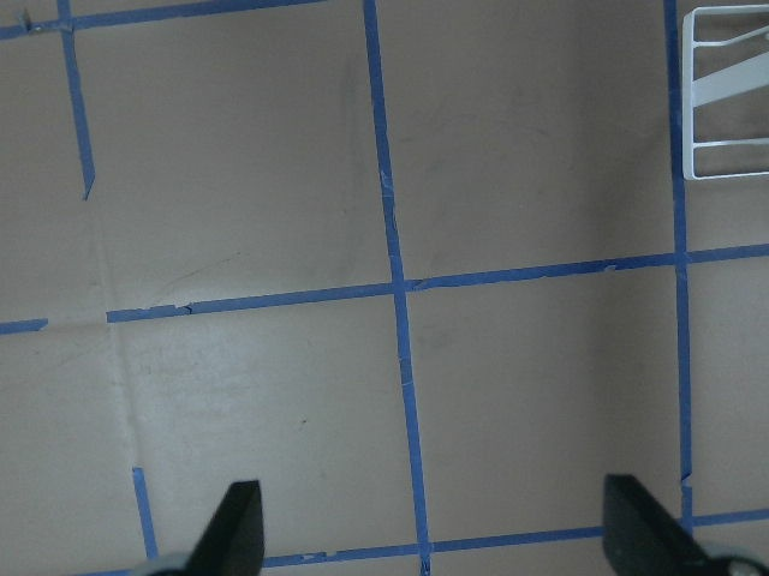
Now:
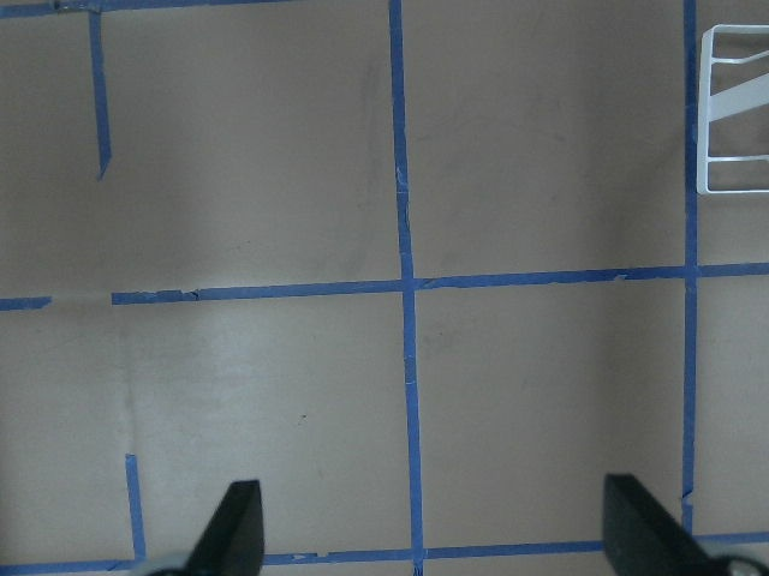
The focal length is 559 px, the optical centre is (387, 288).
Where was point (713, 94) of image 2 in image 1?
[696, 78]
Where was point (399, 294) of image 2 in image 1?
[390, 297]
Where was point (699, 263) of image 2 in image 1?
[689, 249]
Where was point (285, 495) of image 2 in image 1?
[290, 498]
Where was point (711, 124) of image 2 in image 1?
[696, 109]
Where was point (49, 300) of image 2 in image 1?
[46, 322]
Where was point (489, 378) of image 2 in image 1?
[485, 375]
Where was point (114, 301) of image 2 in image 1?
[109, 319]
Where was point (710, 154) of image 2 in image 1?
[696, 139]
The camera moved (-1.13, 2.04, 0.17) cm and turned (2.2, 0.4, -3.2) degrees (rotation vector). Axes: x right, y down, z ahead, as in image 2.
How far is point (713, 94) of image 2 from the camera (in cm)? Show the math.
Match in image 1: (696, 78)
Lens distortion: small
Corrected for the turn = (696, 78) rotated by (-2.2, -0.4, 3.2) degrees = (697, 120)
Shift in y = 120 - 94 = 26 px
Pixels from centre = 120 - 288 = -168 px
Depth = (focal length * move down - pixels from centre * move ahead) / shift = (559 * 2.04 - (-168) * 0.17) / 26 = (1140.36 - (-28.56)) / 26 = 1168.92 / 26 = 45.0 cm
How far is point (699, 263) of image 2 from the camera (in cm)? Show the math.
Match in image 1: (689, 249)
Lens distortion: small
Corrected for the turn = (689, 249) rotated by (-2.2, -0.4, 3.2) degrees = (685, 287)
Shift in y = 287 - 263 = 24 px
Pixels from centre = 287 - 288 = -1 px
Depth = (focal length * move down - pixels from centre * move ahead) / shift = (559 * 2.04 - (-1) * 0.17) / 24 = (1140.36 - (-0.17)) / 24 = 1140.53 / 24 = 47.5 cm
